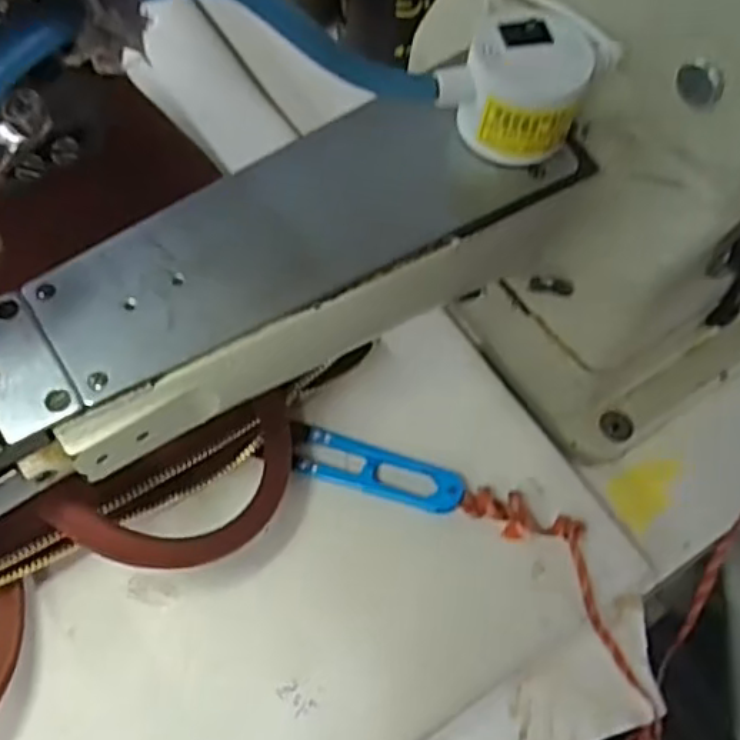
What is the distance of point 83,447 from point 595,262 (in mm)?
186

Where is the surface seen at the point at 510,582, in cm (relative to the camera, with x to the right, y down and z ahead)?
(5.6, 8.4, 33.7)

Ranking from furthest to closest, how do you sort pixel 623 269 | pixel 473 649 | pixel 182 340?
pixel 473 649
pixel 623 269
pixel 182 340

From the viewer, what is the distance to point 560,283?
1.043 ft

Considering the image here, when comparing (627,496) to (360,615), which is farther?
(627,496)

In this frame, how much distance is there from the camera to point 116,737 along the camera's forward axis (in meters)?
0.307

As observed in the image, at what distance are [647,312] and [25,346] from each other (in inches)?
8.25

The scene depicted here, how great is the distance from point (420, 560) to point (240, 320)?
0.489 feet

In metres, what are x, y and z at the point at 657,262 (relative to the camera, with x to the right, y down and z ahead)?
(0.098, -0.037, 0.288)

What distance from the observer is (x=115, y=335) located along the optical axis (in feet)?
0.753

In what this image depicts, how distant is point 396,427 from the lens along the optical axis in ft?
1.209

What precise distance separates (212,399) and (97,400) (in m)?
0.035

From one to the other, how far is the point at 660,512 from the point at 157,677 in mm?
229

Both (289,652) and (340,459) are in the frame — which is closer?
(289,652)

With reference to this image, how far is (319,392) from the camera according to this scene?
1.229 feet

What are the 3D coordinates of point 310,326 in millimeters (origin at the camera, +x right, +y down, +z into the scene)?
(-17, -13, 247)

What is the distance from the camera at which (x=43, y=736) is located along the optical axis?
305 millimetres

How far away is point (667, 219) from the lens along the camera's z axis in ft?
0.920

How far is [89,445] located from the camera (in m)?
0.227

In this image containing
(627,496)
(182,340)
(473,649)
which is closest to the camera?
(182,340)

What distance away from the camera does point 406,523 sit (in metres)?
0.346

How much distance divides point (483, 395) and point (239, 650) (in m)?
0.149

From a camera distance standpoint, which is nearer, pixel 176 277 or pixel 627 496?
pixel 176 277
